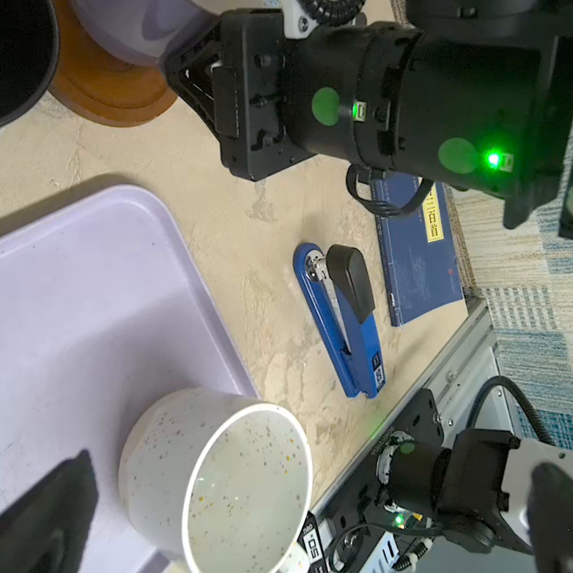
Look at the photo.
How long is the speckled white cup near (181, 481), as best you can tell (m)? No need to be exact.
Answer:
0.11
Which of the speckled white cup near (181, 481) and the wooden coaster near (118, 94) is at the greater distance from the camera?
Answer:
wooden coaster
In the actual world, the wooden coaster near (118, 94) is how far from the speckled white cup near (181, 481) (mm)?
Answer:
225
